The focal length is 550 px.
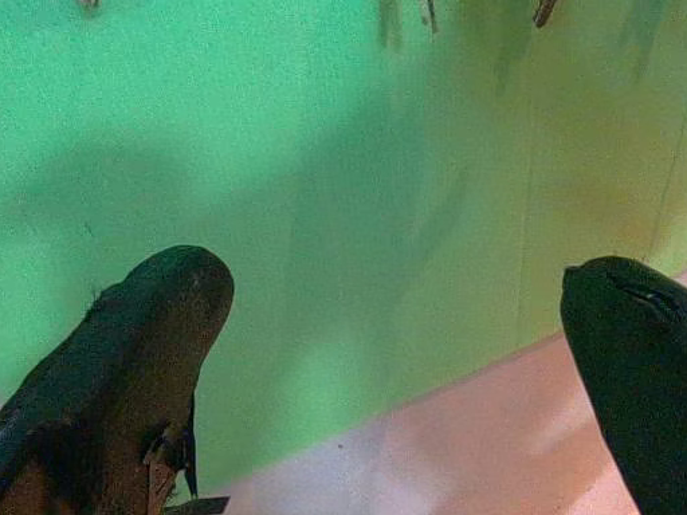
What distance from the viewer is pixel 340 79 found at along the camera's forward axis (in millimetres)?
219

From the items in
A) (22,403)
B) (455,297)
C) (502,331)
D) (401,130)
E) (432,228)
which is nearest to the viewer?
(22,403)

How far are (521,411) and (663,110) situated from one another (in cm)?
25.6

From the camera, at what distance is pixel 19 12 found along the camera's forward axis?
0.162 metres

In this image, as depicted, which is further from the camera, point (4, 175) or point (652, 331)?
point (4, 175)

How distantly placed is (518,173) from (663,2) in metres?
0.108

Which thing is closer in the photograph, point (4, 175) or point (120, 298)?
point (120, 298)

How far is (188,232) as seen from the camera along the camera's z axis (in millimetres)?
230

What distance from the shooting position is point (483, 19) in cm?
22.8

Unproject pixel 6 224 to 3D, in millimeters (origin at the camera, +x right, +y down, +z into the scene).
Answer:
(-122, -12, 196)

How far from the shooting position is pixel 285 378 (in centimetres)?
30.6

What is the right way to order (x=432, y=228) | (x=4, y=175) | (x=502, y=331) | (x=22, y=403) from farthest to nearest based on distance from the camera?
(x=502, y=331) > (x=432, y=228) > (x=4, y=175) > (x=22, y=403)

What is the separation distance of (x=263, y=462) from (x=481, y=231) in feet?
0.632

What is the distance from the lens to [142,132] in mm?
198

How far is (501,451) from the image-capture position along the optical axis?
481 mm

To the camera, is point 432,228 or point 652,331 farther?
point 432,228

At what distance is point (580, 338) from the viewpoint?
95mm

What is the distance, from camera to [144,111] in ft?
0.639

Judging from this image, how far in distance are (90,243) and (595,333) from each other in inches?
7.38

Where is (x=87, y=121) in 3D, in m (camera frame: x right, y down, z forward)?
(-0.089, -0.048, 0.188)

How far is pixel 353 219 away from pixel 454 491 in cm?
32.8

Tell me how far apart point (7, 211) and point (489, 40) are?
0.204m

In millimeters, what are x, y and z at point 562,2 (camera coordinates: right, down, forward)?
(98, -114, 239)
